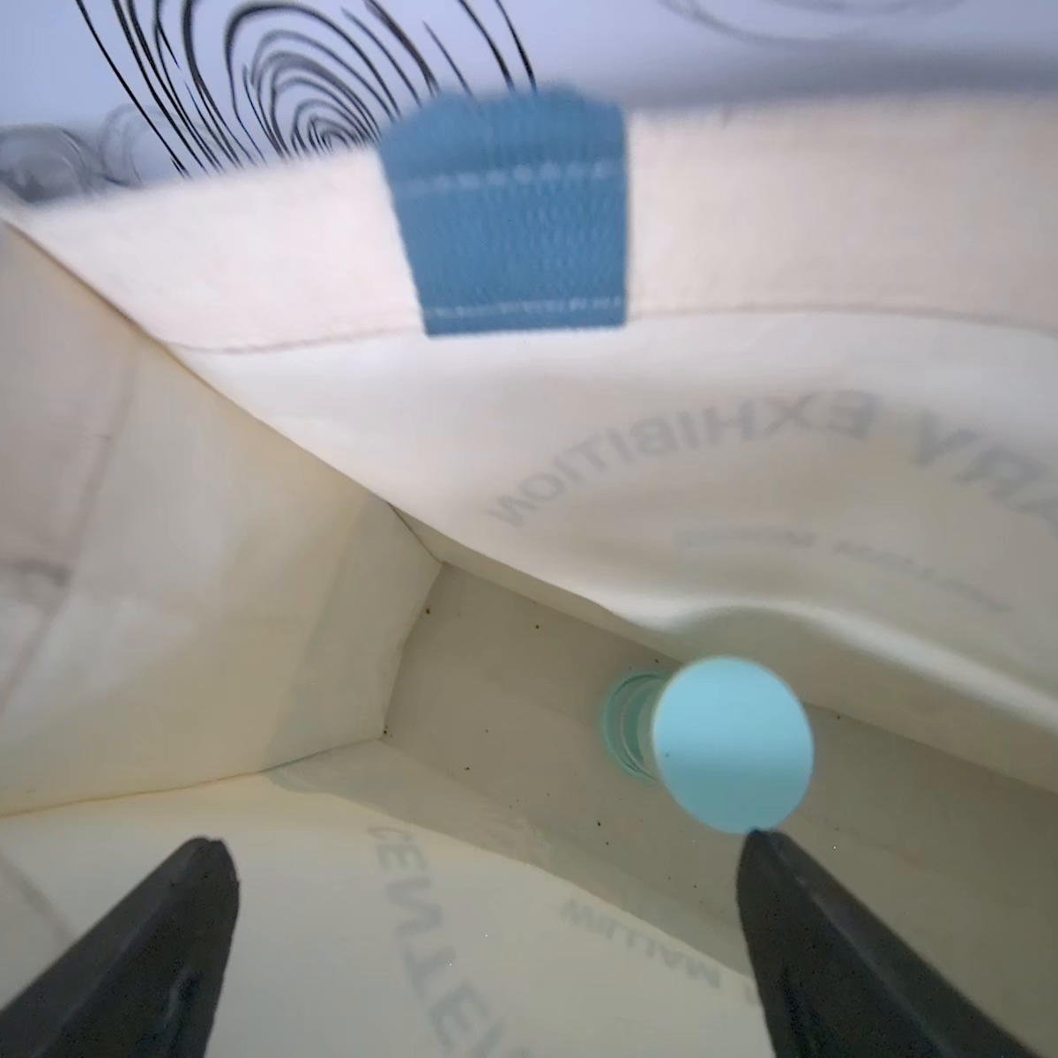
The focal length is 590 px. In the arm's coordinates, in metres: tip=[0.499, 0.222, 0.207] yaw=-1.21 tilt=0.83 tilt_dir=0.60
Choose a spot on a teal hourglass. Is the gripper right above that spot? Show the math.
Teal hourglass: pixel (731, 755)
Where the gripper would land: (594, 790)
Gap right in the image ≈ 0.048 m
Gap up in the image ≈ 0.015 m
Image right, in the arm's axes = (cos(yaw), sin(yaw)) = (cos(-1.21), sin(-1.21)) = (0.353, -0.936)
Image up, in the arm's axes = (-sin(yaw), cos(yaw)) = (0.936, 0.353)
Move = gap right × image right + gap up × image up = 0.048 × (0.353, -0.936) + 0.015 × (0.936, 0.353) = (0.031, -0.040) m
Goal = tip + move = (0.499, 0.222) + (0.031, -0.040) = (0.530, 0.182) m
Distance to move = √(0.031² + (-0.040)²) = 0.051 m
Lined up (within 0.02 m)? 0.051 ≥ 0.02, so no
